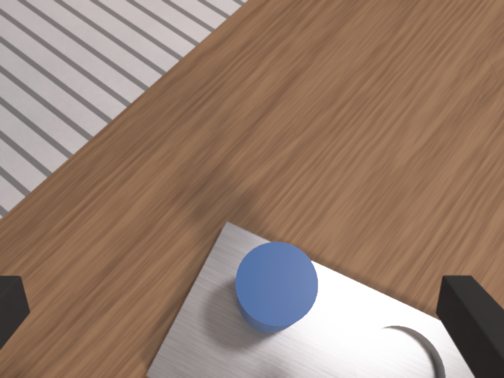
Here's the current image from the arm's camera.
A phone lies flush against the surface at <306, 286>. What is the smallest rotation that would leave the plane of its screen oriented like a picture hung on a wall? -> Around 90°.
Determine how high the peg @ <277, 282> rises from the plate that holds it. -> Around 48 mm.
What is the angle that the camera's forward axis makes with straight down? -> Around 22°.
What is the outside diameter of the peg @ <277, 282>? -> Around 33 mm.
